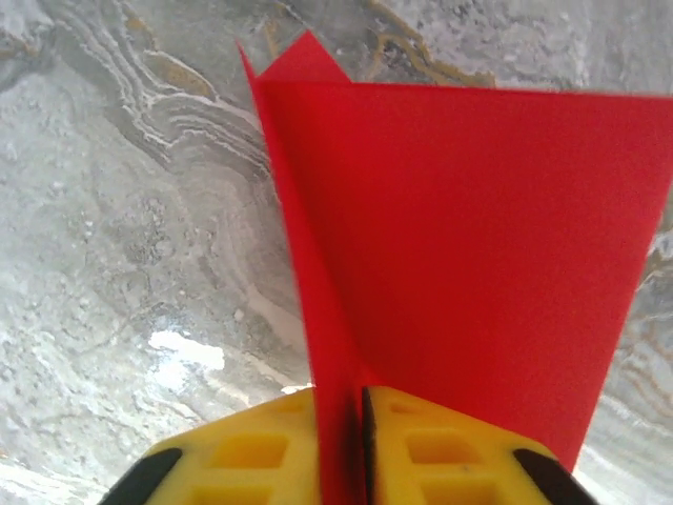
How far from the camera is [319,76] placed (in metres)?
0.091

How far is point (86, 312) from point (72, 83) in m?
0.053

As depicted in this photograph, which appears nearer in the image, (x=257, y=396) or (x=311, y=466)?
(x=311, y=466)

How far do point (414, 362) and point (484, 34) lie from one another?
0.261 ft

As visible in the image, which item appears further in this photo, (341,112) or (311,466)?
(341,112)

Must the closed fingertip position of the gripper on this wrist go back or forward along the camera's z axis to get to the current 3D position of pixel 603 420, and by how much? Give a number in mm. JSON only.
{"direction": "forward", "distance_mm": 25}

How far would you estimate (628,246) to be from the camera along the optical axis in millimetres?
98

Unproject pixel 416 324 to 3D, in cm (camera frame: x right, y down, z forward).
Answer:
(1.8, 1.7, 10.1)

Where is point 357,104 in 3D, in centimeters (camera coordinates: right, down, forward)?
(0.3, -3.2, 8.8)

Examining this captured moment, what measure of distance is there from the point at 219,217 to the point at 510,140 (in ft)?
0.226

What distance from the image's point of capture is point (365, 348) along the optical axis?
10.3cm

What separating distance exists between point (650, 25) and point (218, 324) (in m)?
0.126

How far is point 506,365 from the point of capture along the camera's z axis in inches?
4.10

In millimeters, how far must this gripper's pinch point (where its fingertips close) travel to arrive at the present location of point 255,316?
32

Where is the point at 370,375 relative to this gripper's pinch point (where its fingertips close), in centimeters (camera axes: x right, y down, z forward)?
(0.6, -0.4, 1.1)

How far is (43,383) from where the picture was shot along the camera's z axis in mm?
104

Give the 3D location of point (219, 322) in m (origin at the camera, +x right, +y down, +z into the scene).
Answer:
(-0.031, 0.017, 0.104)

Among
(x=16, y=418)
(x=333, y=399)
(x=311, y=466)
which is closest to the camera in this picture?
(x=311, y=466)

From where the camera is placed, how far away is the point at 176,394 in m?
0.107

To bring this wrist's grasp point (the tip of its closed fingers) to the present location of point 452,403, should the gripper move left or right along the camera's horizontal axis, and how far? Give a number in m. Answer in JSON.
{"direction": "right", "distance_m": 0.027}

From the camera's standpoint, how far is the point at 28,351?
0.334 feet

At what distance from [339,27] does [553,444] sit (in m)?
0.121

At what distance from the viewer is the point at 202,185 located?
3.80 inches

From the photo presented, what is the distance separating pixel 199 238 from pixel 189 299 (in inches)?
0.62

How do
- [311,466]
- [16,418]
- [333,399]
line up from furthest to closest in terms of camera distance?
1. [16,418]
2. [333,399]
3. [311,466]

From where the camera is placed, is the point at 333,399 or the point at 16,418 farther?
the point at 16,418

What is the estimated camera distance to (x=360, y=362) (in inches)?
4.05
